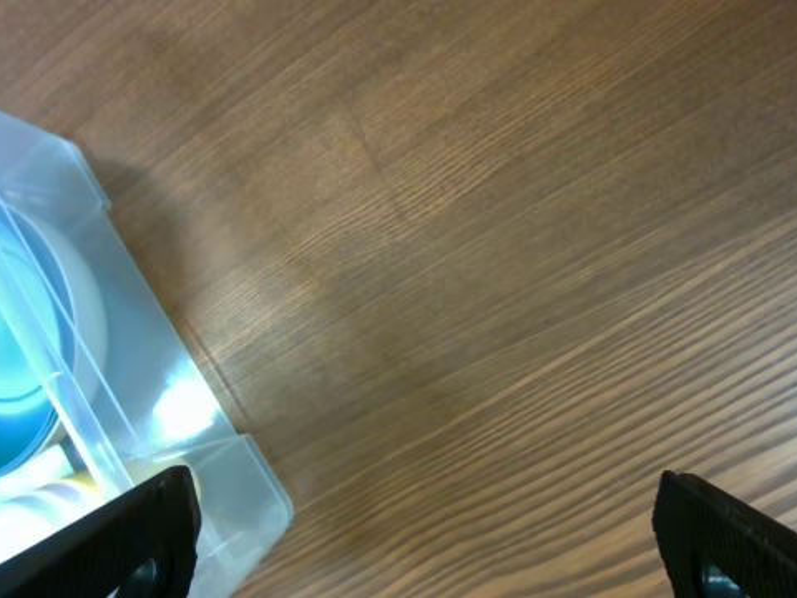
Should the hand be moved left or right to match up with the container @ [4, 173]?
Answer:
left
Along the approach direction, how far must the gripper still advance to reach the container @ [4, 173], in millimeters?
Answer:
approx. 249 millimeters
